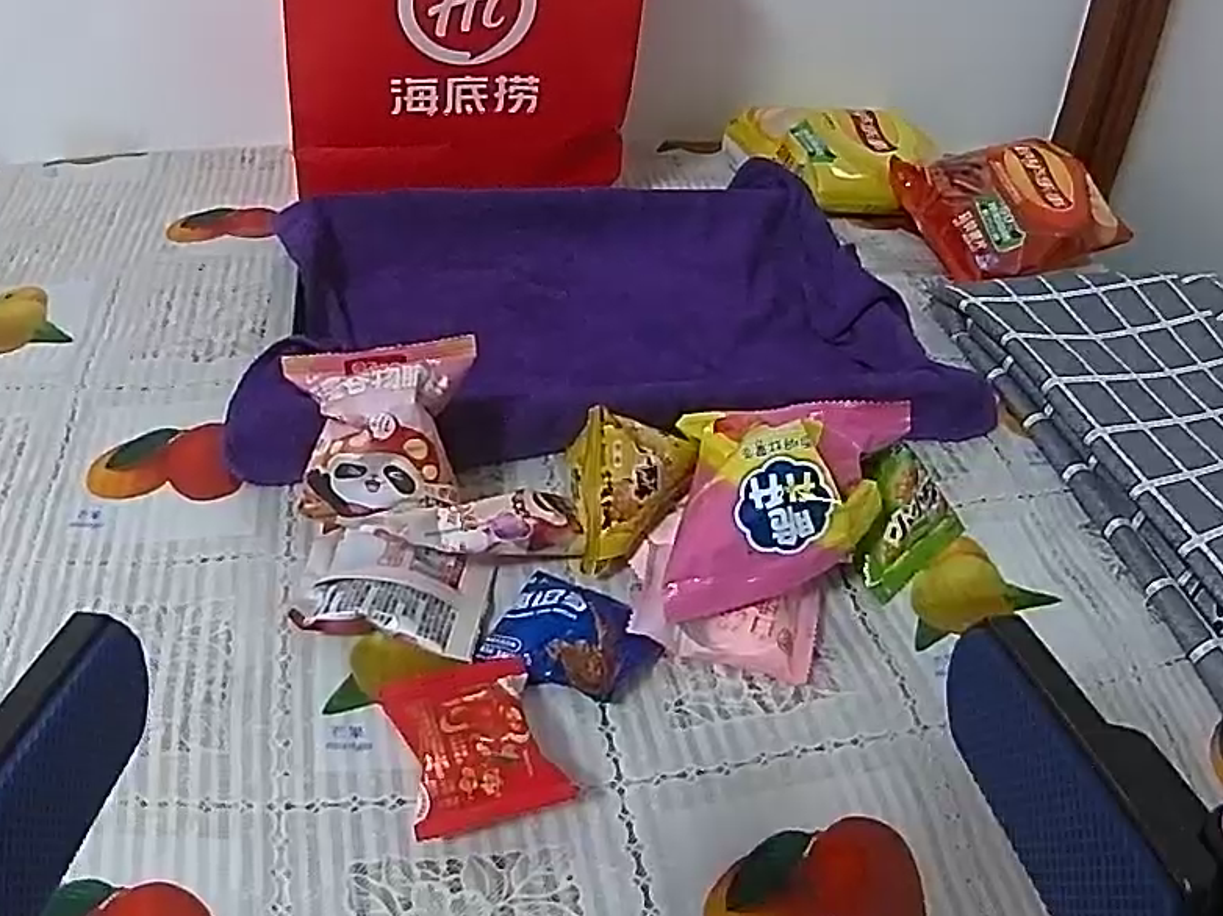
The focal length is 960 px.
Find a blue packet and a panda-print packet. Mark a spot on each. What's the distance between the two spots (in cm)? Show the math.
Blue packet: pixel (568, 640), depth ≈ 36.2 cm
Panda-print packet: pixel (380, 468), depth ≈ 39.3 cm
Offset across the image ≈ 10.0 cm
Depth offset = 39.3 - 36.2 = 3.1 cm
Total distance = √(offset across the image² + depth offset²) = √(10.0² + 3.1²) = 10.5 cm
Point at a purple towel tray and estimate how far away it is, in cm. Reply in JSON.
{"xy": [568, 296], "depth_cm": 57.4}
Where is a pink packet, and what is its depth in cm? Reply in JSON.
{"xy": [763, 515], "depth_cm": 36.1}
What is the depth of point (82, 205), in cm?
63.5
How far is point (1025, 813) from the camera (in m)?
0.087
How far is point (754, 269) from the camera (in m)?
0.604
